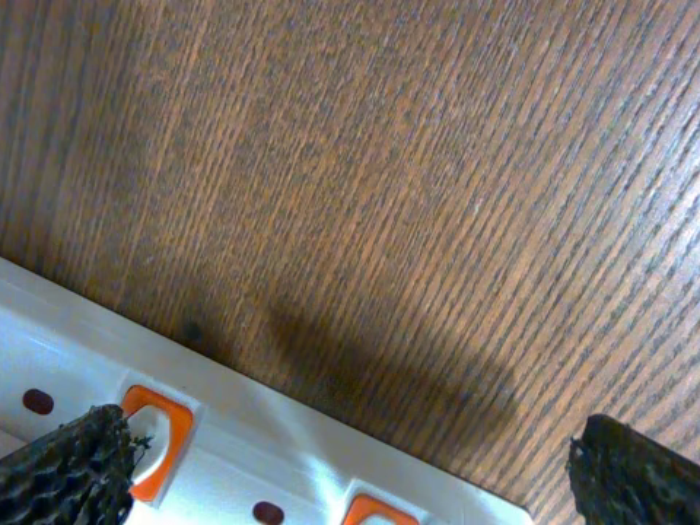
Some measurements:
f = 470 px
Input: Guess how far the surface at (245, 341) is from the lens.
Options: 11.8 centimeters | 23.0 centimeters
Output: 11.8 centimeters
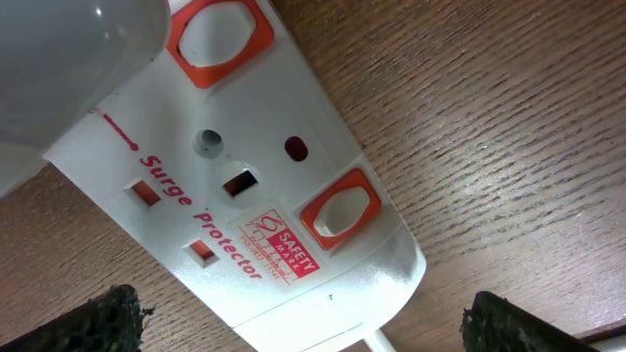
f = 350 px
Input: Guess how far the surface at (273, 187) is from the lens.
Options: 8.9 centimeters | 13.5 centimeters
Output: 8.9 centimeters
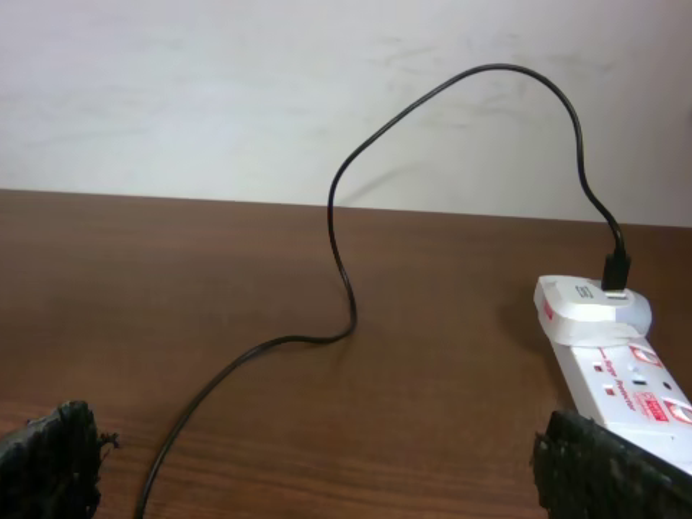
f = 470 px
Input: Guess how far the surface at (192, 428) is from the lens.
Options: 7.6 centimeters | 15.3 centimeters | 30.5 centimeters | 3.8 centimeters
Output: 30.5 centimeters
